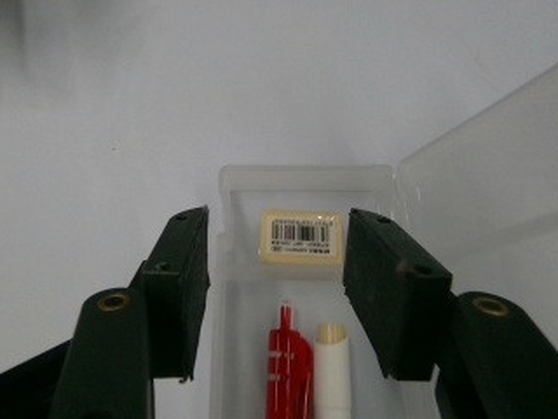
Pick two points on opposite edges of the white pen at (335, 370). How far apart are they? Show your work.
Physical size ≈ 1.2 cm
Endpoints: (314, 370), (349, 370)
Size in the image = 349 − 314 = 35 px
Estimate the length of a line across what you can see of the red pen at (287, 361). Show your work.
Physical size ≈ 1.6 cm
Endpoints: (269, 361), (313, 362)
Size in the image = √((313 − 269)² + (362 − 361)²) = 44 px
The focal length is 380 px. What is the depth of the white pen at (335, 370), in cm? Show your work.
Depth = focal length × physical size ÷ size in the image = 380 × 1.2 ÷ 35 = 13.0 cm
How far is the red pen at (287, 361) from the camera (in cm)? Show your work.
Depth = focal length × physical size ÷ size in the image = 380 × 1.6 ÷ 44 = 13.8 cm
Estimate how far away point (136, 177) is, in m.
0.180
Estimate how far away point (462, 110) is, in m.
0.189
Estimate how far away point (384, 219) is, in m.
0.094
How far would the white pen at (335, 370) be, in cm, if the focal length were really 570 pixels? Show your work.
Depth = focal length × physical size ÷ size in the image = 570 × 1.2 ÷ 35 = 19.5 cm
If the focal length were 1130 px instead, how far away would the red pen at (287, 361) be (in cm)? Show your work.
Depth = focal length × physical size ÷ size in the image = 1130 × 1.6 ÷ 44 = 41.1 cm
